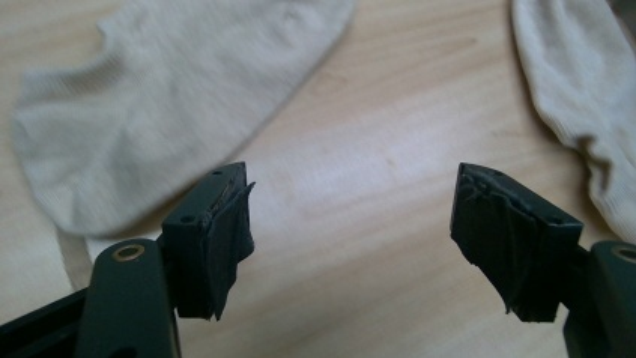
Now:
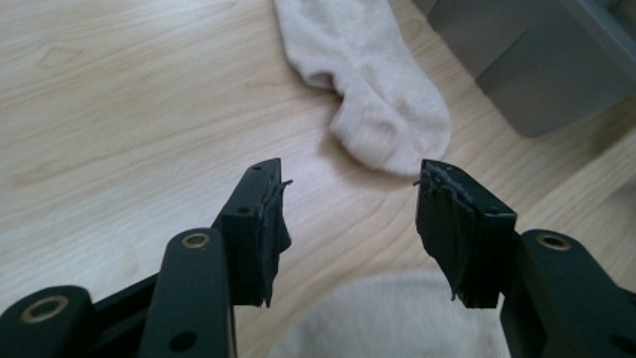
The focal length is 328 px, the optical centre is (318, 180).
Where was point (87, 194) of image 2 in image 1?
[362, 234]
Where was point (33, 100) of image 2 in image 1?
[310, 127]
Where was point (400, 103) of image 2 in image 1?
out of view
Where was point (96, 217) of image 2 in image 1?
[372, 259]
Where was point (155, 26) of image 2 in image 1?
[407, 58]
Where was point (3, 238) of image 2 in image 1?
[297, 269]
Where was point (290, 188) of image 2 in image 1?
hidden
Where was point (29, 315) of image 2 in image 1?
on the gripper
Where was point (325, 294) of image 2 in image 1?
out of view
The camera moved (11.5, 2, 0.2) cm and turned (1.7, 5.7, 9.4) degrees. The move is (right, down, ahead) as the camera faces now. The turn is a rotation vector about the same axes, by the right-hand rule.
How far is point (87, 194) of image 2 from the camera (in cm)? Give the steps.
In image 1: (362, 234)
Lens distortion: small
Without the rotation = (362, 234) rotated by (-1.7, -5.7, -9.4) degrees = (338, 238)
Shift in x = 338 - 87 = 251 px
Pixels from centre = 338 - 318 = 20 px
Depth = (focal length * move right - pixels from centre * move ahead) / shift = (328 * 11.5 - 20 * 0.2) / 251 = (3772 - 4) / 251 = 3768 / 251 = 15.0 cm
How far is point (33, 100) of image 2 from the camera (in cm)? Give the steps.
In image 1: (310, 127)
Lens distortion: small
Without the rotation = (310, 127) rotated by (-1.7, -5.7, -9.4) degrees = (270, 141)
Shift in x = 270 - 33 = 237 px
Pixels from centre = 270 - 318 = -48 px
Depth = (focal length * move right - pixels from centre * move ahead) / shift = (328 * 11.5 - (-48) * 0.2) / 237 = (3772 - (-9.6)) / 237 = 3781.6 / 237 = 16.0 cm
